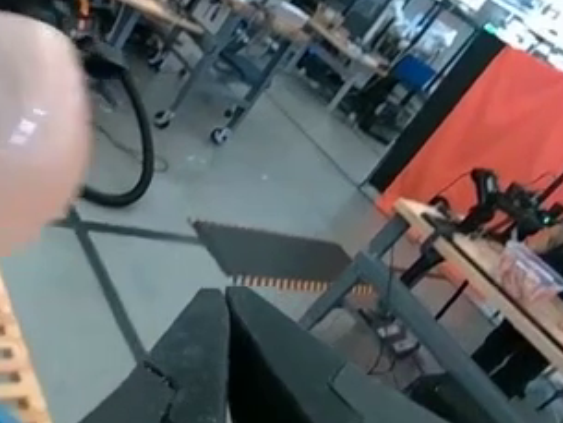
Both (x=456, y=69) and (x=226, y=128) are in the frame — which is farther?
(x=456, y=69)

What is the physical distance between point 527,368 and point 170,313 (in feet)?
4.545

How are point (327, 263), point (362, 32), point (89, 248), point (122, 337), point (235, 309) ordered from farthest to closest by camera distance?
point (362, 32)
point (327, 263)
point (89, 248)
point (122, 337)
point (235, 309)

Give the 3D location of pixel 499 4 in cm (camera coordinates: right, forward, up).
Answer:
(172.2, 526.8, 168.3)

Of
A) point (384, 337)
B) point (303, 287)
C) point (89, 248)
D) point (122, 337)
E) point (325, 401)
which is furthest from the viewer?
point (303, 287)

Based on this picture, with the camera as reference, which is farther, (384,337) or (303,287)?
(303,287)

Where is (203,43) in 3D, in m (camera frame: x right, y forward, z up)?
(-0.495, 3.733, 1.058)

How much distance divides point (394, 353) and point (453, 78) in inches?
117.11

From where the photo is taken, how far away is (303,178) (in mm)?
4882

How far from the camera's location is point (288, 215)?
13.531 ft

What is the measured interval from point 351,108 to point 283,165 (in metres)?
1.686

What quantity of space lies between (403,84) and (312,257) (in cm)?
263.4

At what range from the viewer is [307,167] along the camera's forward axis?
5.169m

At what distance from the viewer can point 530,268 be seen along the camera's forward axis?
261.5cm

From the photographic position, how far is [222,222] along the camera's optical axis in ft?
11.171

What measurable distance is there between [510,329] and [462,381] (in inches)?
11.37

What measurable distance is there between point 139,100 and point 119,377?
1625 mm

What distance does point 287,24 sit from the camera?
380.0cm

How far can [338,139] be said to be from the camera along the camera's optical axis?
6185mm

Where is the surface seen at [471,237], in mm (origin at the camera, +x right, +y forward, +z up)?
(814, 2853, -114)

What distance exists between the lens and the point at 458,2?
5.451 m

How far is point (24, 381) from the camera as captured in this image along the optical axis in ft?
1.650

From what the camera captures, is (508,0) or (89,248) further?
(508,0)
